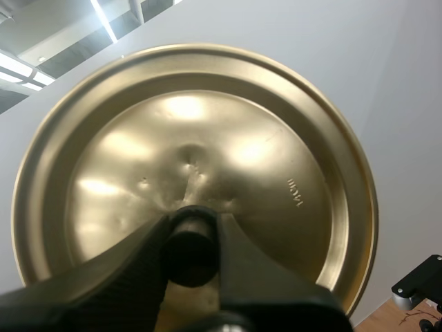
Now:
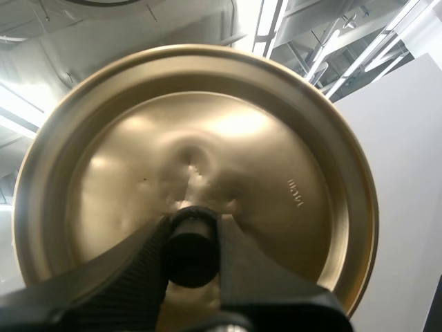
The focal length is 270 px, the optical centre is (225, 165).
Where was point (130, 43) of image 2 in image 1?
out of view
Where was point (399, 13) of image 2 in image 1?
out of view
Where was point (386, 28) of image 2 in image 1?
out of view
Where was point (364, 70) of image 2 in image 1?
out of view
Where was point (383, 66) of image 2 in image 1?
out of view
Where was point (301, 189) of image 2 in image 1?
moved
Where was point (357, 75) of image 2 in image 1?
out of view
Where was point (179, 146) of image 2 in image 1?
moved
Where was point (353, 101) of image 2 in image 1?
out of view
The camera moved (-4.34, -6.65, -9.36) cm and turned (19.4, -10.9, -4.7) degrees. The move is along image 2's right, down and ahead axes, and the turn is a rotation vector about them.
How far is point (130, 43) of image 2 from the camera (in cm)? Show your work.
Same point in image 1: out of view, so can't triangulate
Depth by eye ≈ 200.3 cm
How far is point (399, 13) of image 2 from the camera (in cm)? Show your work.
Same point in image 1: out of view, so can't triangulate
Depth by eye ≈ 346.0 cm
